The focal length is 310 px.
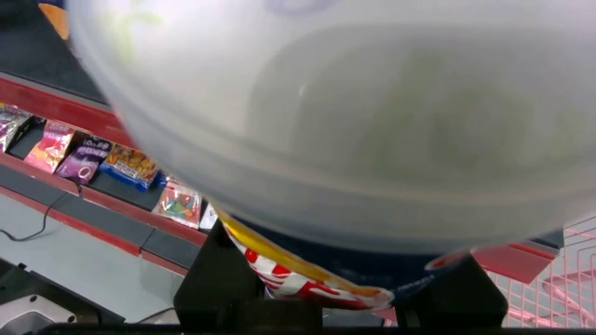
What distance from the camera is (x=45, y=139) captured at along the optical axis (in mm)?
849

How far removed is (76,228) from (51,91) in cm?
107.9

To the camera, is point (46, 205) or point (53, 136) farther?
point (46, 205)

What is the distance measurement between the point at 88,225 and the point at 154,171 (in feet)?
2.103

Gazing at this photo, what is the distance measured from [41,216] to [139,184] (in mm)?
891

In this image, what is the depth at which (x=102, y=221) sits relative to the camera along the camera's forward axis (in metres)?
1.179

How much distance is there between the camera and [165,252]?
3.643ft

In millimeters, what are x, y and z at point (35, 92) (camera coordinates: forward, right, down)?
(387, -329, -97)

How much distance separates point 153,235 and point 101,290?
0.281 meters

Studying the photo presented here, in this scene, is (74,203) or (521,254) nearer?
(521,254)

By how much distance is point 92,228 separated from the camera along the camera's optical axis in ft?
3.856

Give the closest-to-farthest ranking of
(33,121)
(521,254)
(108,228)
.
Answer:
(521,254) < (33,121) < (108,228)

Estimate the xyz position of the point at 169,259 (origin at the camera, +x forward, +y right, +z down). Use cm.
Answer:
(109.8, -45.1, 32.7)

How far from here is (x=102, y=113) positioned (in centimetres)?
35.9

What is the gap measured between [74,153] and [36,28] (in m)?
0.444

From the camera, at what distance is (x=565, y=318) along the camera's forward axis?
75.3 centimetres

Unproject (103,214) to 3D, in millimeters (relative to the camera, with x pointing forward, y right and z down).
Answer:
(1190, -747, 180)

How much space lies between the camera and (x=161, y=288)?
112.0cm

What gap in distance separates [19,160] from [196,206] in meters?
0.560

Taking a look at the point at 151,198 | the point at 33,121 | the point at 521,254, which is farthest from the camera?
the point at 33,121

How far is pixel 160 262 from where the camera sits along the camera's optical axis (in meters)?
1.125

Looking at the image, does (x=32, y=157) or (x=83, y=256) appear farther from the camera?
(x=83, y=256)

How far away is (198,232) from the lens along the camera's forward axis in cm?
71.3
